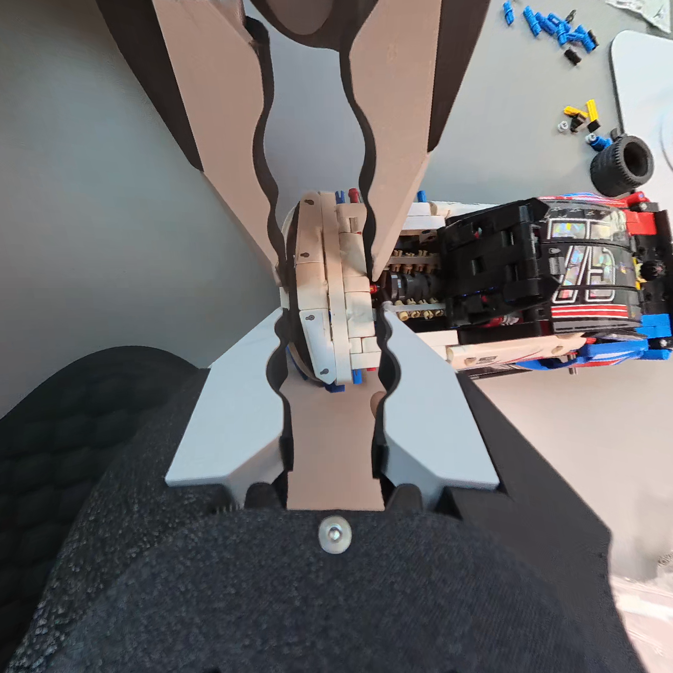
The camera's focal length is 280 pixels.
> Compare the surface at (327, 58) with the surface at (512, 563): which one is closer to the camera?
the surface at (512, 563)
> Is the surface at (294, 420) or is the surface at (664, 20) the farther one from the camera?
the surface at (664, 20)
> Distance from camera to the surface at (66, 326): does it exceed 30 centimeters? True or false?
false
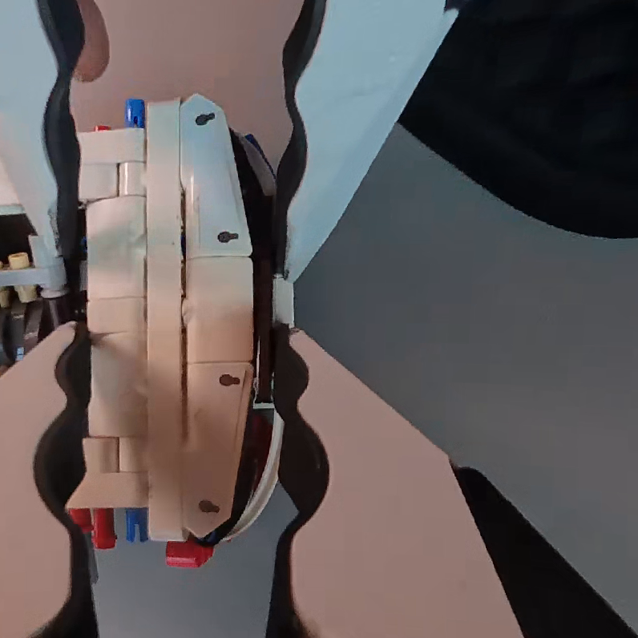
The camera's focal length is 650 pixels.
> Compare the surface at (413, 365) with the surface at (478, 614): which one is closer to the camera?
the surface at (478, 614)
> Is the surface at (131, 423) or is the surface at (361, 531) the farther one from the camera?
the surface at (131, 423)
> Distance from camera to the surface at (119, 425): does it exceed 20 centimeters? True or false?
false
